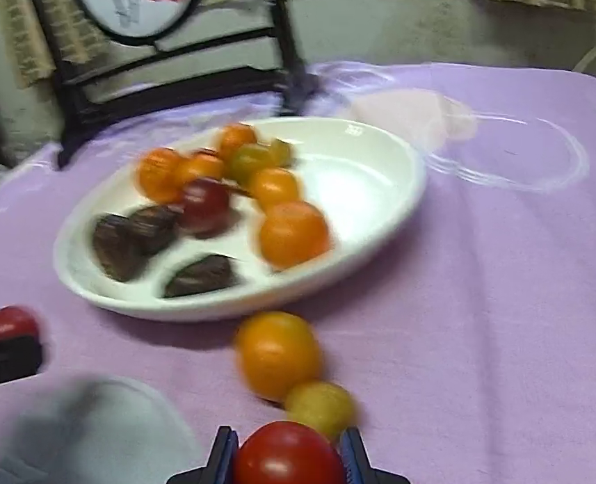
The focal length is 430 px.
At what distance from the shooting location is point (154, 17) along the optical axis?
0.463 meters

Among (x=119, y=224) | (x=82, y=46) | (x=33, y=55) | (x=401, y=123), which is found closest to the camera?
(x=119, y=224)

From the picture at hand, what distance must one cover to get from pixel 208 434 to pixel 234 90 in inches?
17.34

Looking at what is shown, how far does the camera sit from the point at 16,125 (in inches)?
54.10

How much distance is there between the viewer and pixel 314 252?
220mm

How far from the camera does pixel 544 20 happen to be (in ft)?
2.713

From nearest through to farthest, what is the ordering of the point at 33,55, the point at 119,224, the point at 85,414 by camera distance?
1. the point at 85,414
2. the point at 119,224
3. the point at 33,55

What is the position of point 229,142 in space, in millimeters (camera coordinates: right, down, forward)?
(-54, -82, 339)

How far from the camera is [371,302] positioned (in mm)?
220

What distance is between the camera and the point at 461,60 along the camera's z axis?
0.970m

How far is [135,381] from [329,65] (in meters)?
0.533

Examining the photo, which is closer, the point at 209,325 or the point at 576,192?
the point at 209,325

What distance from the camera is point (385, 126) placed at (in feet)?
1.280

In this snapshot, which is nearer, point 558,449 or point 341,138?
point 558,449

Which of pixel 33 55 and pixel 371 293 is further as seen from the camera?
pixel 33 55

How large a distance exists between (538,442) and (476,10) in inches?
41.30

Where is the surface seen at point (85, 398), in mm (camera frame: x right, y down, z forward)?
(-115, 79, 198)

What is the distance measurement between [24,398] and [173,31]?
435mm

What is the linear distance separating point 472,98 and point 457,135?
10.6 centimetres

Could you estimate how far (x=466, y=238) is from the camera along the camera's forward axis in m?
0.245

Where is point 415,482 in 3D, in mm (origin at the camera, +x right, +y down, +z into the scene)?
(45, 88, 137)

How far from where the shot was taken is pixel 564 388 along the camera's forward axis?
5.99 inches

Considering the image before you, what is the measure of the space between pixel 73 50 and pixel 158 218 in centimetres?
111.4
